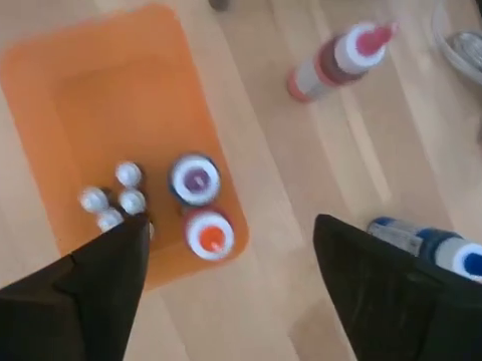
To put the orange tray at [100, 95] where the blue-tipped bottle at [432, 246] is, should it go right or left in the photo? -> right
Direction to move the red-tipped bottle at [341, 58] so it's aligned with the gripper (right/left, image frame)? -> left
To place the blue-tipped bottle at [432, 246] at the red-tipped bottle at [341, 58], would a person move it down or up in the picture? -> up
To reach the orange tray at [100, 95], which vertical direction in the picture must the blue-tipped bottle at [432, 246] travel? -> up
